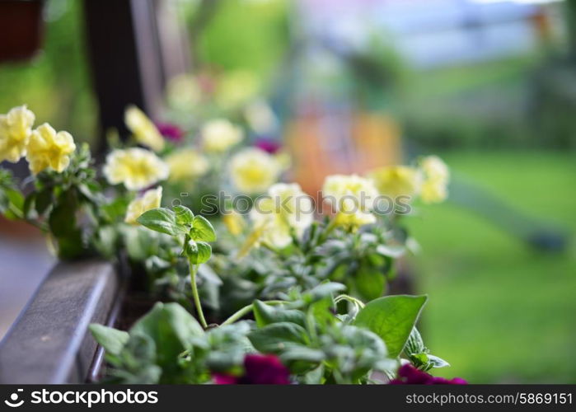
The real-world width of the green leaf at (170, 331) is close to 0.038 meters.
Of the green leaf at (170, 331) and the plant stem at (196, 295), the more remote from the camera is the plant stem.
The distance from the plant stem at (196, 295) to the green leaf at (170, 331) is 0.100 meters.
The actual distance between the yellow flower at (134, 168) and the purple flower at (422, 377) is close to 0.364 meters.
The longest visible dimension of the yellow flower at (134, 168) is 0.055 meters.
